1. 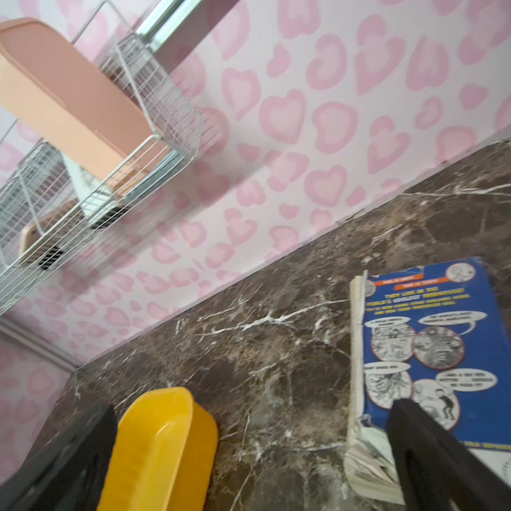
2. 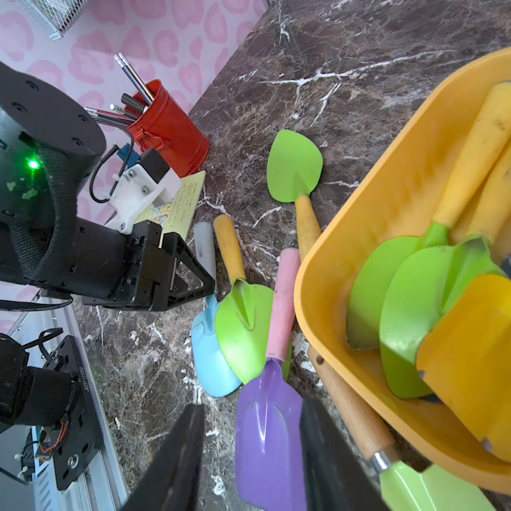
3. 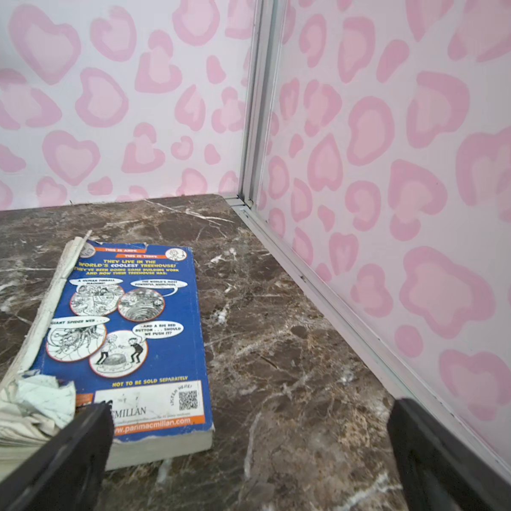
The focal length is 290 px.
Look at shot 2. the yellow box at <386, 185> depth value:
22.5 cm
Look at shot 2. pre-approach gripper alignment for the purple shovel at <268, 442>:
Right by 1.6 cm, then down by 13.1 cm
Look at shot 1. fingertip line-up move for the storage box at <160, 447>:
Left by 13.0 cm, then down by 34.0 cm
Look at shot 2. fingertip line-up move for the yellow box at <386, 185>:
Right by 10.8 cm, then up by 3.4 cm
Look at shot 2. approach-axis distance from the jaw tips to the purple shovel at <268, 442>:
7.5 cm
